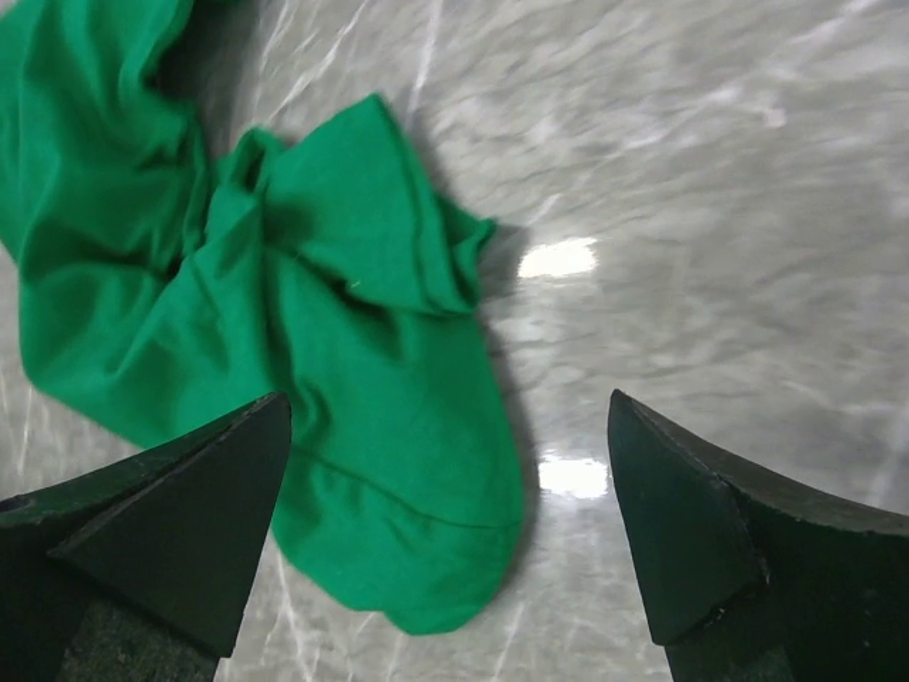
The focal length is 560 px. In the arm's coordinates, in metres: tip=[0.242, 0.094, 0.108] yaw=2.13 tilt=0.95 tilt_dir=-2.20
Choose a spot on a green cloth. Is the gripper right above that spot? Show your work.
Green cloth: at (191, 287)
Where the gripper would land: (565, 379)
Gap right in the picture ≈ -0.141 m
Gap up in the picture ≈ 0.038 m
Picture right, in the arm's axes = (cos(yaw), sin(yaw)) = (cos(2.13), sin(2.13)) = (-0.531, 0.848)
Picture up, in the arm's axes = (-sin(yaw), cos(yaw)) = (-0.848, -0.531)
Move = gap right * picture right + gap up * picture up = -0.141 * (-0.531, 0.848) + 0.038 * (-0.848, -0.531) = (0.043, -0.140) m
Goal = tip + move = (0.242, 0.094) + (0.043, -0.140) = (0.285, -0.046) m
Length of the move = sqrt(0.043^2 + (-0.140)^2) = 0.146 m
Lined up (within 0.02 m)? 0.146 >= 0.02, so no
